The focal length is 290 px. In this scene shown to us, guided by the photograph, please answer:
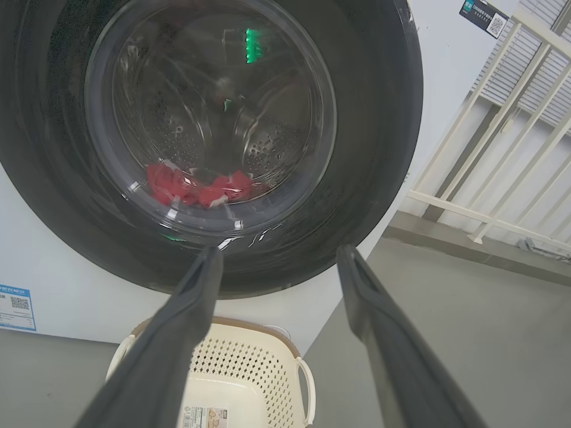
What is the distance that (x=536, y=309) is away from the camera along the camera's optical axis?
142.5cm

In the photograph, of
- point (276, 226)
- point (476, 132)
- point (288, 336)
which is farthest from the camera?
point (476, 132)

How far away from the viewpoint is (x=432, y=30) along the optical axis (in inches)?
13.61

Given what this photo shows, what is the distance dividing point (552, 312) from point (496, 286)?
0.317m

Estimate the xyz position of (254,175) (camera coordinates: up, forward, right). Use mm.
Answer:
(62, 483, -52)

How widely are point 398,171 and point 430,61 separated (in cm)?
14.0

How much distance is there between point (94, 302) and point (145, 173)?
0.782ft

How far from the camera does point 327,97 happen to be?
1.177 ft

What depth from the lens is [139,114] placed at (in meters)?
0.405

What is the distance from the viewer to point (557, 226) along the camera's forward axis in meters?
1.876

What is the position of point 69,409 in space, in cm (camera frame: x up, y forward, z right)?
(-31.8, 43.0, -35.2)

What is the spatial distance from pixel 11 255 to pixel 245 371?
45.2 centimetres

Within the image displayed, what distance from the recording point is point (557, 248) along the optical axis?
1974 mm

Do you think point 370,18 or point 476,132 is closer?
point 370,18

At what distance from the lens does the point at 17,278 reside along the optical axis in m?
0.425

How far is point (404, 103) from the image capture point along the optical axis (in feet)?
1.086

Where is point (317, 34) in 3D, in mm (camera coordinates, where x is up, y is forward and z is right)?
(188, 309, 33)

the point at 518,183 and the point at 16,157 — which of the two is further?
the point at 518,183

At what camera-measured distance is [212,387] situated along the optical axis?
549 mm

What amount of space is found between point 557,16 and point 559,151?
28.38 inches

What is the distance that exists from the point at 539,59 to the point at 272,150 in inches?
61.88

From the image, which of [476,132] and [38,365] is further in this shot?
[476,132]

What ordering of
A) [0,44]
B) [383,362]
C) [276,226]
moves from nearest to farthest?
[383,362]
[0,44]
[276,226]
